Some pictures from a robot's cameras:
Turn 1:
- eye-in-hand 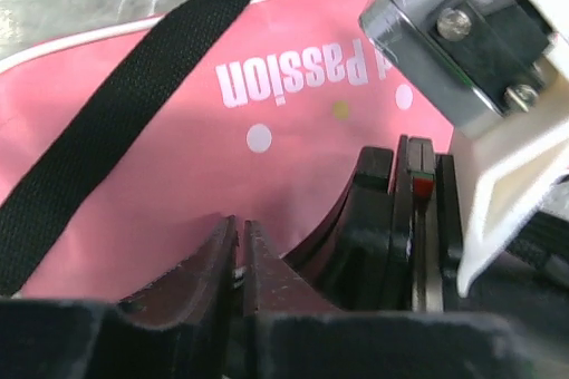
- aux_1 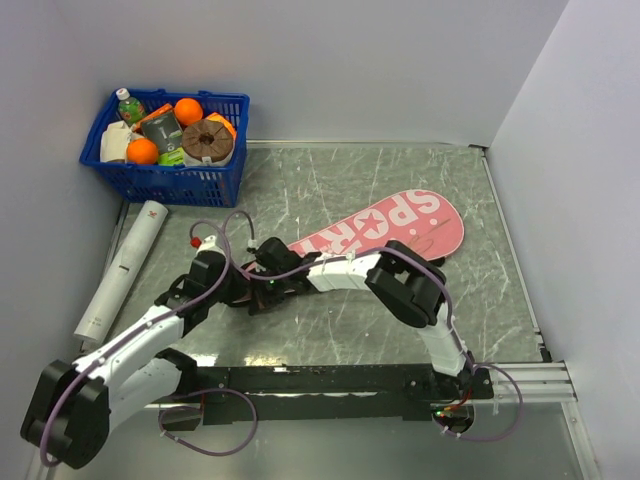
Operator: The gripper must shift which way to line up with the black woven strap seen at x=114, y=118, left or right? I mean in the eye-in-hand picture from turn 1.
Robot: Left
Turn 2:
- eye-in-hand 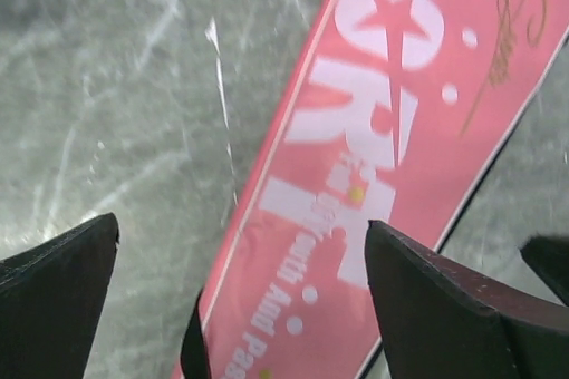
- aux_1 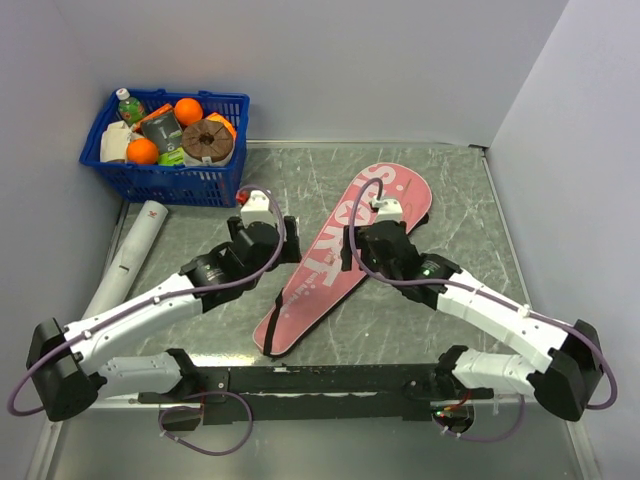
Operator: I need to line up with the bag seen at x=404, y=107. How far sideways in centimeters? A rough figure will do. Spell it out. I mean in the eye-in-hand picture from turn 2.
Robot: Right thirteen centimetres
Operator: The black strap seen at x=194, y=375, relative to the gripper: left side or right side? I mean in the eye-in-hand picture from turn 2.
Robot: Left
